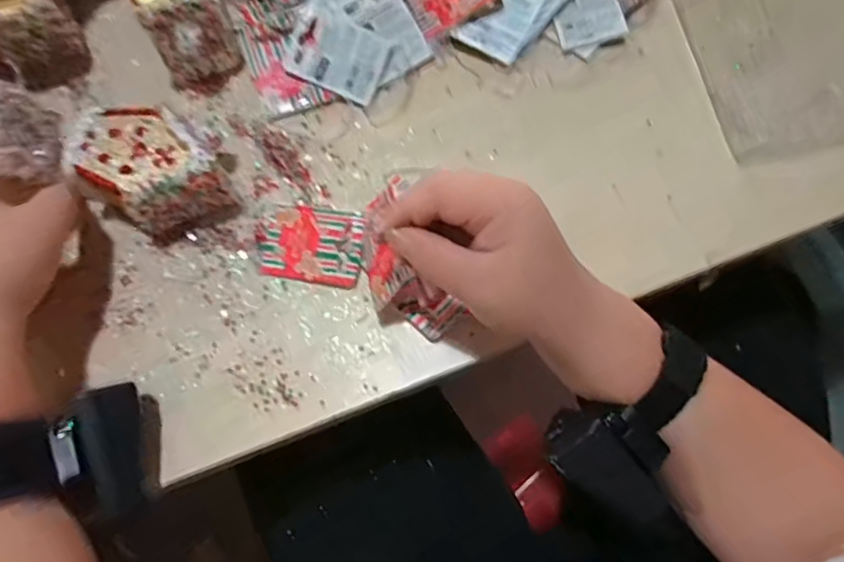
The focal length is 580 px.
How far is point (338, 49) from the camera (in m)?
0.372
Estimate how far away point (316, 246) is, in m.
0.349
